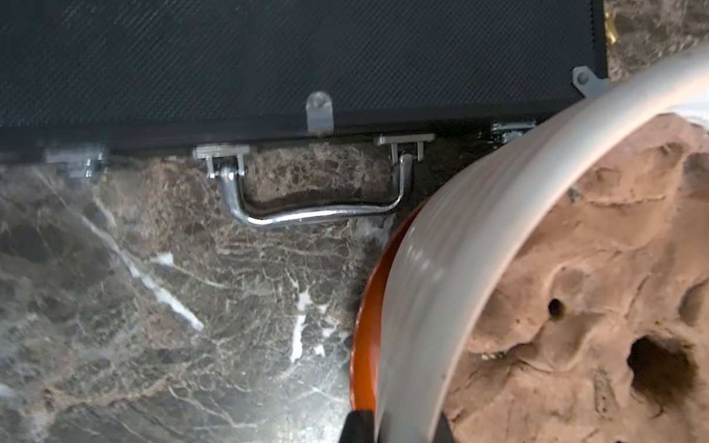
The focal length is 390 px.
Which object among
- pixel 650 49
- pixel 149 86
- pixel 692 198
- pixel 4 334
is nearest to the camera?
pixel 692 198

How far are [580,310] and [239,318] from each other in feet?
0.591

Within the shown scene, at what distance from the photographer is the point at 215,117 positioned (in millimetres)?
172

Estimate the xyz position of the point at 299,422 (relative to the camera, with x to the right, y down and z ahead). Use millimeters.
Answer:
(-31, 110, 239)

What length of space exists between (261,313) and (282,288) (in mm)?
17

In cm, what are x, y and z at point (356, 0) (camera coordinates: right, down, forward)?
(0.1, -9.4, 17.5)

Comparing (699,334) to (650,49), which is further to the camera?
(650,49)

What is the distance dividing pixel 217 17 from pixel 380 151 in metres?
0.107

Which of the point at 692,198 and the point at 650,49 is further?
the point at 650,49

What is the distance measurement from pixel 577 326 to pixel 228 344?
0.185 m

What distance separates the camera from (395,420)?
0.075 meters

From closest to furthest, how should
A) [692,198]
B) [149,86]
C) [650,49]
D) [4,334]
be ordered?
[692,198] < [149,86] < [4,334] < [650,49]

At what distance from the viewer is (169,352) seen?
9.11 inches

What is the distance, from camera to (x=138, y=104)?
6.67 inches

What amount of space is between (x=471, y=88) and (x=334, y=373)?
0.170 m

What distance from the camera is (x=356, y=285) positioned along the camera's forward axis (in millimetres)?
239

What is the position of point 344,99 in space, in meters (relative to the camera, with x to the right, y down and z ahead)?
(-0.004, -0.051, 0.176)

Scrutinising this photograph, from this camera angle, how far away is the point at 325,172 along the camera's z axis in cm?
23.5

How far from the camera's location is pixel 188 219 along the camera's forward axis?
0.229 m

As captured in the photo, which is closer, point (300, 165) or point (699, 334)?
point (699, 334)

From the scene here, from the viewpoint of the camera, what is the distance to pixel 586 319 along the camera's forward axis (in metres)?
0.116

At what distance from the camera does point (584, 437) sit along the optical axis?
11.6 cm

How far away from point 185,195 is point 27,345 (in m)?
0.105
